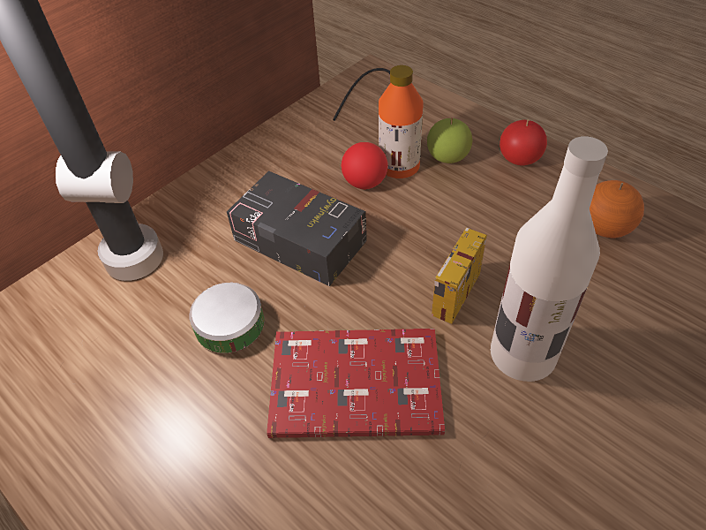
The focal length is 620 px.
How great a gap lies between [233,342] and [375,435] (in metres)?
0.195

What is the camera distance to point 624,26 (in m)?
2.515

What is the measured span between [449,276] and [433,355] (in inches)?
3.66

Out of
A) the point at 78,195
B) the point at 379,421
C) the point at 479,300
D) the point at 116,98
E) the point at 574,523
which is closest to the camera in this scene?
the point at 574,523

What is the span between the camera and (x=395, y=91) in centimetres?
82.8

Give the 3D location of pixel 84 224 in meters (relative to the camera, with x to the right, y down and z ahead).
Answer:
(-0.453, -0.068, 1.053)

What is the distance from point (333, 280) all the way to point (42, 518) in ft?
1.337

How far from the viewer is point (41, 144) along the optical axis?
92.2cm

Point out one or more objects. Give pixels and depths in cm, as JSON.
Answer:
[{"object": "bottle", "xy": [401, 124], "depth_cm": 84.7}, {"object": "box", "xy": [298, 227], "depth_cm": 78.7}, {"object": "can", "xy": [227, 317], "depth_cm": 73.0}]

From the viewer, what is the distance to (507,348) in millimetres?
672

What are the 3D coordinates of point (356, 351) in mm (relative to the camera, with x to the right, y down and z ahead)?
(5, 99, 722)

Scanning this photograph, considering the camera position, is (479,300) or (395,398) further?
(479,300)

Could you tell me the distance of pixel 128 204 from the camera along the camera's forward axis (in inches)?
30.08

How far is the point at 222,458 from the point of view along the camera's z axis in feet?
2.152

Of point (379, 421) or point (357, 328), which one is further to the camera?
point (357, 328)

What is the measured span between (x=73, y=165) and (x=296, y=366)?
33.0 centimetres

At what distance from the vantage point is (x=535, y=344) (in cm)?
64.3

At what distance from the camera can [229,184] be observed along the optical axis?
3.050 feet
